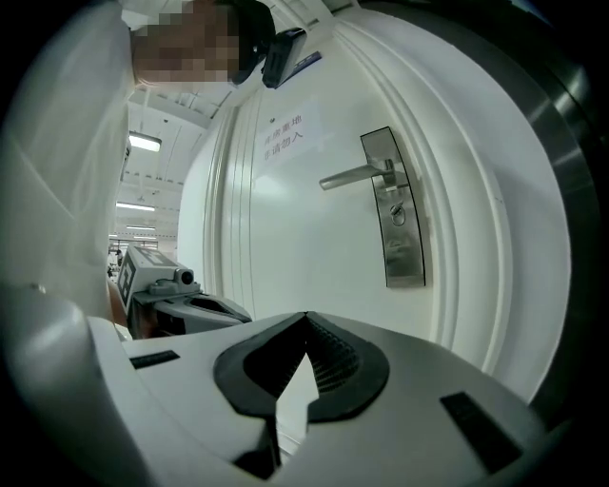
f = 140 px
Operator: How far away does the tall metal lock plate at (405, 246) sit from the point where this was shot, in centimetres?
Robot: ~21.9 centimetres.
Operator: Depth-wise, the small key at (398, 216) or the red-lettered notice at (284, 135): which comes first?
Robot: The small key.
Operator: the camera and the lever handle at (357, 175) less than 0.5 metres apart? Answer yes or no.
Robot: Yes.
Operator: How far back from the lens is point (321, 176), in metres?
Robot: ~0.341 metres.
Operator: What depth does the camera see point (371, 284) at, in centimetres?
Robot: ~25.7 centimetres.
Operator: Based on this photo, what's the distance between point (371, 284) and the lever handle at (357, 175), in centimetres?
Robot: ~20.1 centimetres.
